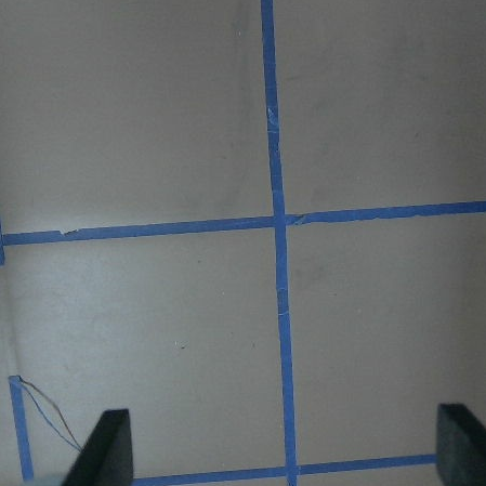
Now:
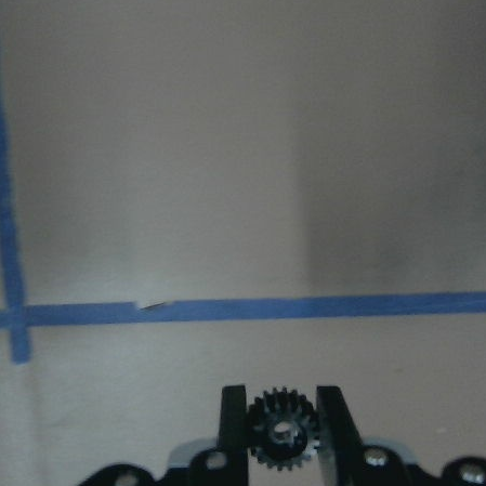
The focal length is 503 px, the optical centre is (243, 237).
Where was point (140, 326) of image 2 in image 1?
[62, 243]
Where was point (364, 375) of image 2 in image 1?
[182, 264]
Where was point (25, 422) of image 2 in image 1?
[3, 298]
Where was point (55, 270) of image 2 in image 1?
[16, 214]
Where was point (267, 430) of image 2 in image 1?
on the gripper
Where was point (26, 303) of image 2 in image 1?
[1, 233]
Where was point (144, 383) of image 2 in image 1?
[66, 274]
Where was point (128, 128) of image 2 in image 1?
[51, 140]
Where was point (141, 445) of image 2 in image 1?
[66, 307]
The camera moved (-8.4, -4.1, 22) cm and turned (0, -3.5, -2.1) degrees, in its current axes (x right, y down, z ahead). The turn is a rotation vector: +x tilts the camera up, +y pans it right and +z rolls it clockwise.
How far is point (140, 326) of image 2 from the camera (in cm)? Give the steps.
Same point in image 1: (62, 243)
Lens distortion: small
Without the rotation = (62, 243) rotated by (0, 3.5, 2.1) degrees = (96, 237)
Parallax in y = 237 - 326 = -89 px
Pixels from centre = 237 - 237 = 0 px
Depth = (focal length × move down - pixels from centre × move ahead) / parallax = (503 × (-4.1) - 0 × 22) / (-89) = (-2062.3 - 0) / (-89) = -2062.3 / (-89) = 23.2 cm
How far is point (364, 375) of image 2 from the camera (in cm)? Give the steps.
Same point in image 1: (182, 264)
Lens distortion: small
Without the rotation = (182, 264) rotated by (0, 3.5, 2.1) degrees = (212, 262)
Parallax in x = 212 - 364 = -152 px
Pixels from centre = 212 - 243 = -31 px
Depth = (focal length × move right - pixels from centre × move ahead) / parallax = (503 × (-8.4) - (-31) × 22) / (-152) = (-4225.2 - (-682)) / (-152) = -3543.2 / (-152) = 23.3 cm
